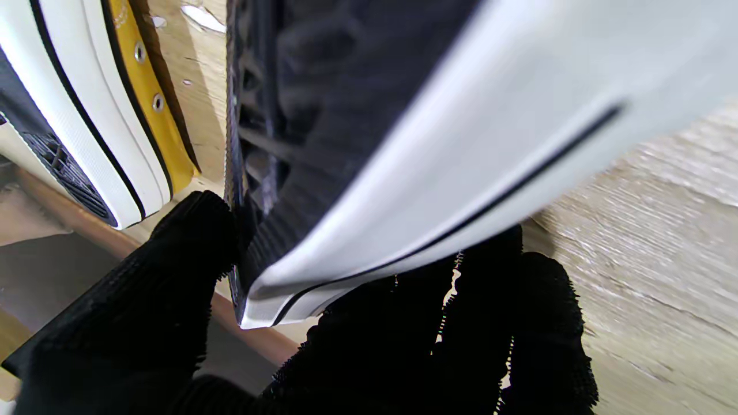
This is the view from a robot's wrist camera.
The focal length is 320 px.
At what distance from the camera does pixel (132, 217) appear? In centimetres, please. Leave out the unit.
17.1
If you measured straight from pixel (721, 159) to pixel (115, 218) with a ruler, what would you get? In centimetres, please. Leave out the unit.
23.2
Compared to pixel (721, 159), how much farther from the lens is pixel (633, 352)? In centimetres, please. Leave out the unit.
5.4
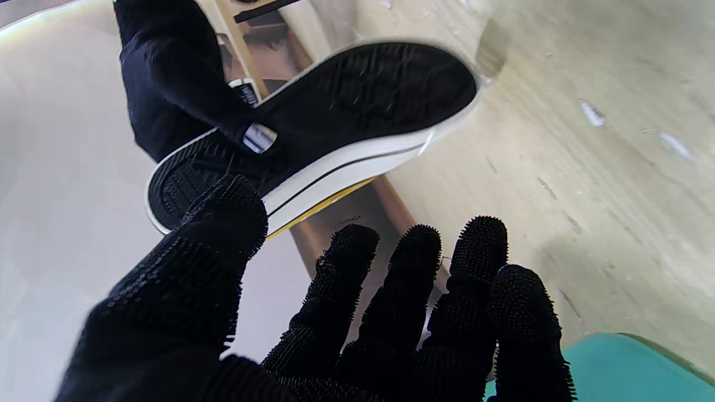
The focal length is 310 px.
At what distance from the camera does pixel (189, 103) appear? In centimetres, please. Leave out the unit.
15.7
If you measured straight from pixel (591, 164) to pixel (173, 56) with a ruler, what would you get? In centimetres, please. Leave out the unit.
24.4
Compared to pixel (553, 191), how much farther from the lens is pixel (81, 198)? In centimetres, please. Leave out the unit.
34.1
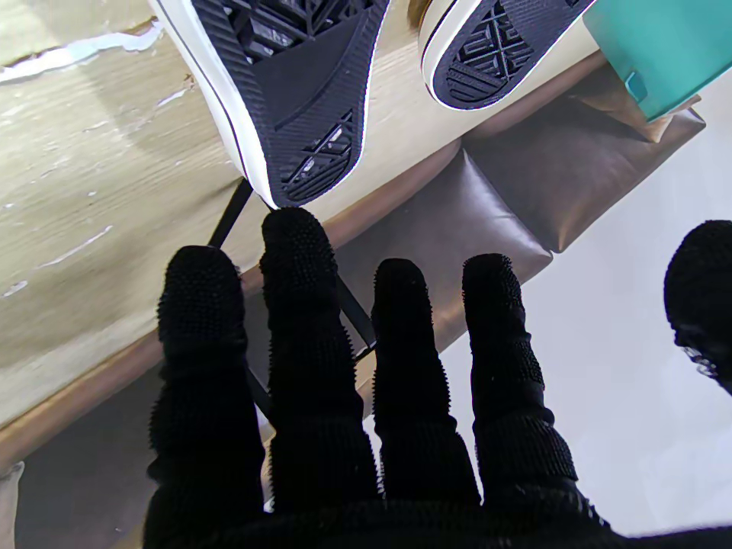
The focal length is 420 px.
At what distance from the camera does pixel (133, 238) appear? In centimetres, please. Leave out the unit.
28.2
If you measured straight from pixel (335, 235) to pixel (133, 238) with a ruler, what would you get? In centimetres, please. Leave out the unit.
27.4
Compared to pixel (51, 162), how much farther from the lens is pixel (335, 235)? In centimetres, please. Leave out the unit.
34.2
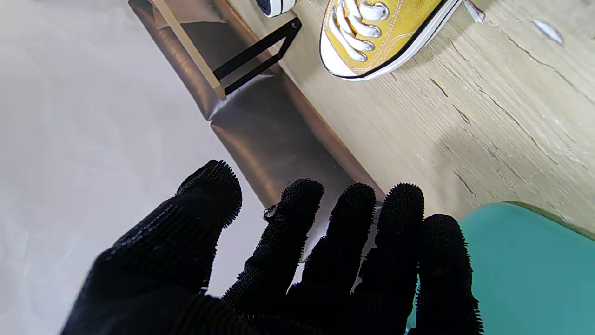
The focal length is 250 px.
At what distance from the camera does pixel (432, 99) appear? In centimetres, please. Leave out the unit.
23.3
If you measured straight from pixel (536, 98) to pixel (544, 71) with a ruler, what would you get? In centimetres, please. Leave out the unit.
1.8
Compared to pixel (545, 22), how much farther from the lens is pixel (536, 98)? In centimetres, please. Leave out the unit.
2.6
